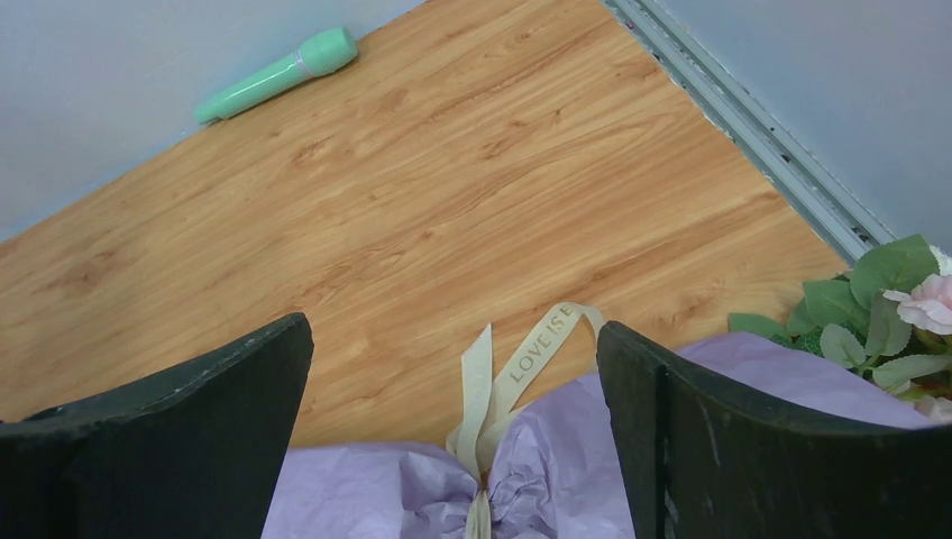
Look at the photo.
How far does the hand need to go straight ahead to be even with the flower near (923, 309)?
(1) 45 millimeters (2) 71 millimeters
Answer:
1
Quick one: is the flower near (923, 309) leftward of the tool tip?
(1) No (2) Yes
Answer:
1
